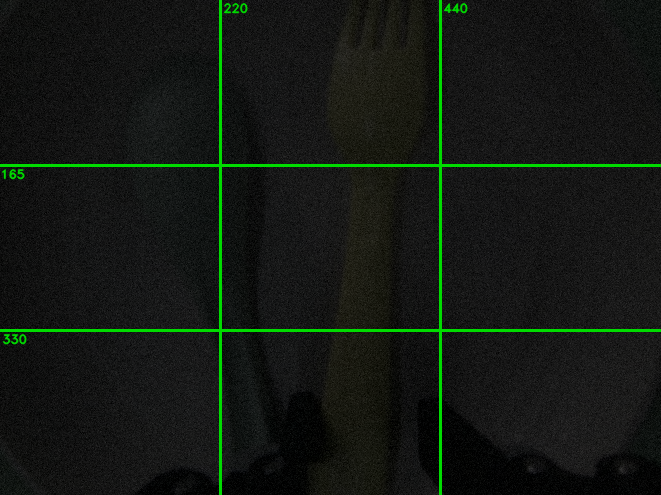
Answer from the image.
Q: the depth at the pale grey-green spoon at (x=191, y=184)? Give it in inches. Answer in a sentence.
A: The pale grey-green spoon at (x=191, y=184) appears at a camera distance of 5.7 inches.
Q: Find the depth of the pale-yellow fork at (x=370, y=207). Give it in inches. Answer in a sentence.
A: The camera is separated from the pale-yellow fork at (x=370, y=207) by 5.6 inches.
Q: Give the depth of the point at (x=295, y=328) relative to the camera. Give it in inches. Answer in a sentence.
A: In this image, the depth of the point at (x=295, y=328) is roughly 5.9 inches.
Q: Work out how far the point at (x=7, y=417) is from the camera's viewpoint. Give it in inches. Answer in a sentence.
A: The z-distance from the camera to the point at (x=7, y=417) is 5.7 inches.
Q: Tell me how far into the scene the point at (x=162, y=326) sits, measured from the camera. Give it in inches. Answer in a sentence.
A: The picture puts the point at (x=162, y=326) at a depth of 6.1 inches.
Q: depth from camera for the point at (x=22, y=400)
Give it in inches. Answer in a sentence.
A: The depth of the point at (x=22, y=400) is 5.8 inches.
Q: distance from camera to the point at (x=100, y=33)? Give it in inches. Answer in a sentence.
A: The distance between the lens and the point at (x=100, y=33) is 5.4 inches.
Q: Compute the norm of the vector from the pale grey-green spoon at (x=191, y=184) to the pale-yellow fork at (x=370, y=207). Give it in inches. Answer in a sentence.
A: Measured point to point, the pale grey-green spoon at (x=191, y=184) and the pale-yellow fork at (x=370, y=207) are 2.1 inches apart.
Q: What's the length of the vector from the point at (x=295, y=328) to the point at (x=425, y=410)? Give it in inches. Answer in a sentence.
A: distance from the point at (x=295, y=328) to the point at (x=425, y=410) is roughly 1.8 inches
